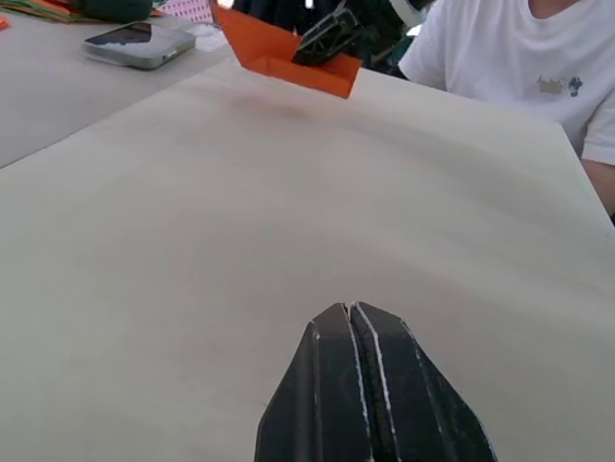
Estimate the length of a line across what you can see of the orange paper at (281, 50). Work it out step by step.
True size ~ 3.8 cm
Edges: (272, 76), (289, 32)
Size in the image = sqrt((289 - 272)**2 + (76 - 32)**2) = 47 px
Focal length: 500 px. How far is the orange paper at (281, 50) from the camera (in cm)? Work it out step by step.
Depth = focal length * true size / size in the image = 500 * 3.8 / 47 = 40.4 cm
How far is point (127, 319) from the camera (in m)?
0.193
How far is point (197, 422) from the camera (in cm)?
16.1
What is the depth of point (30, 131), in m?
0.304
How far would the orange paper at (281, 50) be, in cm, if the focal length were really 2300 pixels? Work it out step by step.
Depth = focal length * true size / size in the image = 2300 * 3.8 / 47 = 186.0 cm
